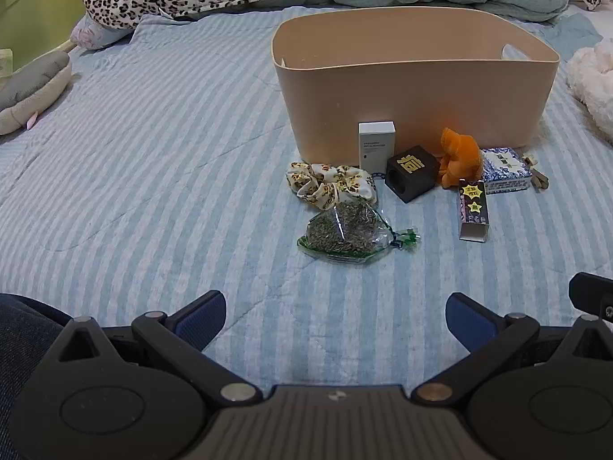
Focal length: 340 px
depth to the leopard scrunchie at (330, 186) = 11.6 in
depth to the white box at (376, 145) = 11.5 in
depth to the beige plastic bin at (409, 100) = 11.0 in
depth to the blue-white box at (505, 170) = 11.7 in
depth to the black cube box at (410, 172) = 11.5 in
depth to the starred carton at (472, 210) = 10.4 in
